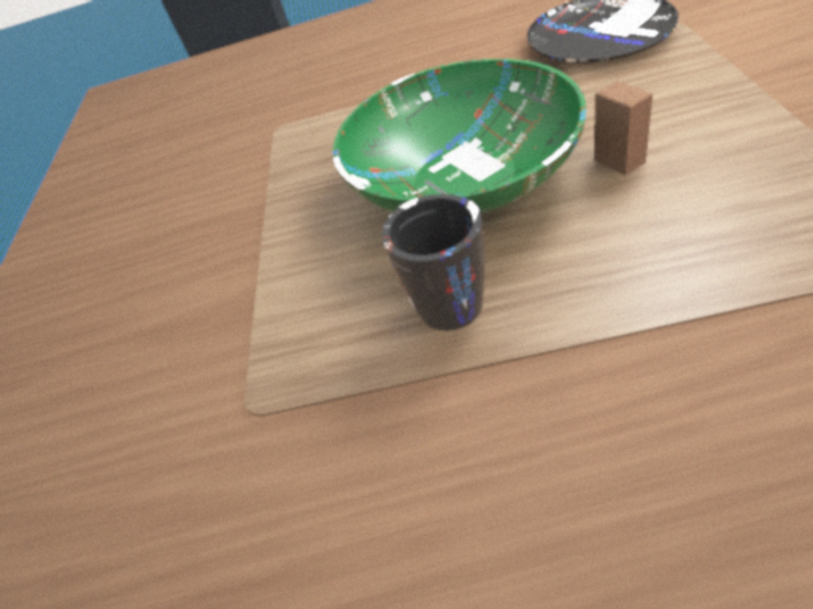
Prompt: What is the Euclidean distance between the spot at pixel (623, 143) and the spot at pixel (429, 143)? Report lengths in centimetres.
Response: 15.0 cm.

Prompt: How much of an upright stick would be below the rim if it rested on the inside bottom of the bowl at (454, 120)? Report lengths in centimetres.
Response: 4.6 cm.

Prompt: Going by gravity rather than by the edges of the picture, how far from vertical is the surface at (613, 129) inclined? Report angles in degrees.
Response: 0°.

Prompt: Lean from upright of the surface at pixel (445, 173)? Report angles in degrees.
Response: 90°.

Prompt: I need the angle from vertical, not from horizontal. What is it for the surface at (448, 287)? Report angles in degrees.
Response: 5°.

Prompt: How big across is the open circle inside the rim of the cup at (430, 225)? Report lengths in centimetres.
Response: 4.5 cm.

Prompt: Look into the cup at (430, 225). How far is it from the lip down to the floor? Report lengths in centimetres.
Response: 5.9 cm.

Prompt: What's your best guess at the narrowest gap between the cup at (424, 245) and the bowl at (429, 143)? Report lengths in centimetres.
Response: 1.5 cm.

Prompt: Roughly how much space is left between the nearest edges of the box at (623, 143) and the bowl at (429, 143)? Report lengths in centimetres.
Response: 0.6 cm.

